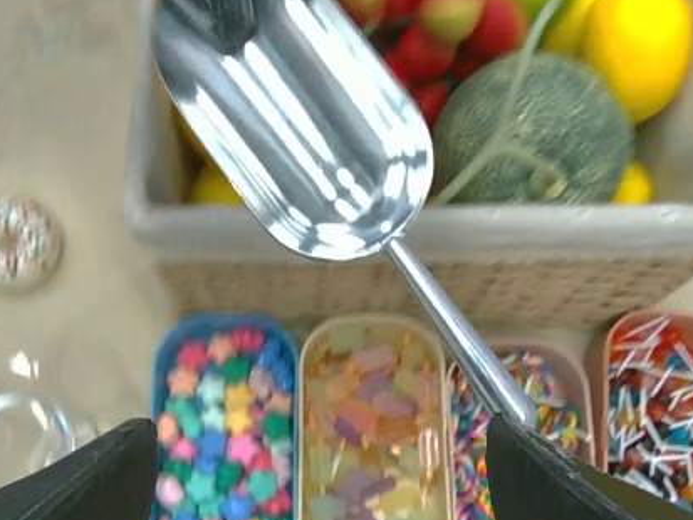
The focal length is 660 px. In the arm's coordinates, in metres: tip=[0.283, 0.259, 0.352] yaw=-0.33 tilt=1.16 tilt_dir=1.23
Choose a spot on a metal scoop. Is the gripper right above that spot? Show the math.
Metal scoop: at (296, 104)
Spot straight below the gripper: (308, 495)
Offset right in the image ≈ -0.007 m
Offset up in the image ≈ 0.107 m
Image right, in the arm's axes = (cos(yaw), sin(yaw)) = (cos(-0.33), sin(-0.33)) = (0.946, -0.324)
Image up, in the arm's axes = (-sin(yaw), cos(yaw)) = (0.324, 0.946)
Move = offset right × image right + offset up × image up = -0.007 × (0.946, -0.324) + 0.107 × (0.324, 0.946) = (0.028, 0.103) m
Target = tip + move = (0.283, 0.259) + (0.028, 0.103) = (0.311, 0.362) m
Length of the move = √(0.028² + 0.103²) = 0.107 m
Lined up (within 0.02 m)? 0.107 ≥ 0.02, so no
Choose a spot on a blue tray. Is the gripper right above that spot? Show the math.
Blue tray: at (202, 326)
Spot straight below the gripper: (308, 495)
Offset right in the image ≈ -0.078 m
Offset up in the image ≈ 0.120 m
Image right, in the arm's axes = (cos(yaw), sin(yaw)) = (cos(-0.33), sin(-0.33)) = (0.946, -0.324)
Image up, in the arm's axes = (-sin(yaw), cos(yaw)) = (0.324, 0.946)
Move = offset right × image right + offset up × image up = -0.078 × (0.946, -0.324) + 0.120 × (0.324, 0.946) = (-0.035, 0.139) m
Target = tip + move = (0.283, 0.259) + (-0.035, 0.139) = (0.248, 0.398) m
Length of the move = √((-0.035)² + 0.139²) = 0.143 m
Lined up (within 0.02 m)? 0.143 ≥ 0.02, so no
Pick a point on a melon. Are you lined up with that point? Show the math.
Melon: at (564, 141)
Spot straight below the gripper: (308, 495)
Offset right in the image ≈ 0.141 m
Offset up in the image ≈ 0.187 m
Image right, in the arm's axes = (cos(yaw), sin(yaw)) = (cos(-0.33), sin(-0.33)) = (0.946, -0.324)
Image up, in the arm's axes = (-sin(yaw), cos(yaw)) = (0.324, 0.946)
Move = offset right × image right + offset up × image up = 0.141 × (0.946, -0.324) + 0.187 × (0.324, 0.946) = (0.194, 0.131) m
Target = tip + move = (0.283, 0.259) + (0.194, 0.131) = (0.477, 0.390) m
Length of the move = √(0.194² + 0.131²) = 0.234 m
Lined up (within 0.02 m)? 0.234 ≥ 0.02, so no
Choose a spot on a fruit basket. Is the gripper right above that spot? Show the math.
Fruit basket: at (534, 264)
Spot straight below the gripper: (308, 495)
Offset right in the image ≈ 0.135 m
Offset up in the image ≈ 0.133 m
Image right, in the arm's axes = (cos(yaw), sin(yaw)) = (cos(-0.33), sin(-0.33)) = (0.946, -0.324)
Image up, in the arm's axes = (-sin(yaw), cos(yaw)) = (0.324, 0.946)
Move = offset right × image right + offset up × image up = 0.135 × (0.946, -0.324) + 0.133 × (0.324, 0.946) = (0.171, 0.082) m
Target = tip + move = (0.283, 0.259) + (0.171, 0.082) = (0.454, 0.341) m
Length of the move = √(0.171² + 0.082²) = 0.190 m
Lined up (within 0.02 m)? 0.190 ≥ 0.02, so no
